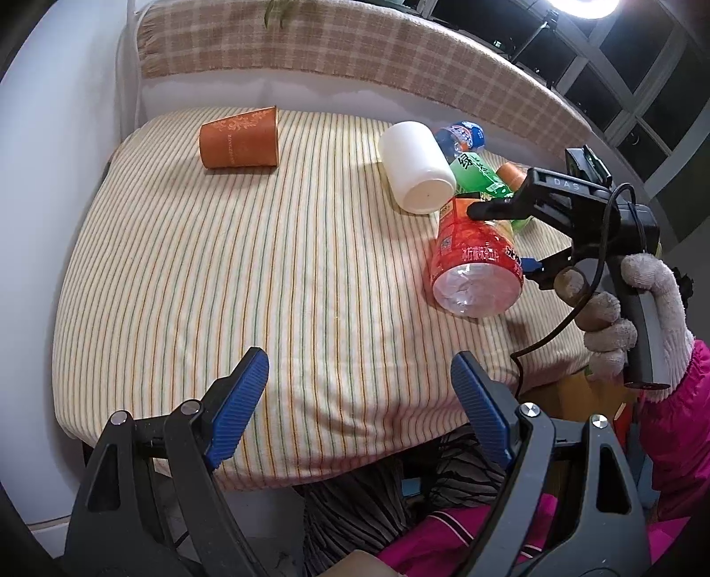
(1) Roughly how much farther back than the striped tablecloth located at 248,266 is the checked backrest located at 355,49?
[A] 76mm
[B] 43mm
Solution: A
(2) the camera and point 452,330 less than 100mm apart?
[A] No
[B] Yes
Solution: A
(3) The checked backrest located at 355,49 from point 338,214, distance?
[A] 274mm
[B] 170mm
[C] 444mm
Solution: A
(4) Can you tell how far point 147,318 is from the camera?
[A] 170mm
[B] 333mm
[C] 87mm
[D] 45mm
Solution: A
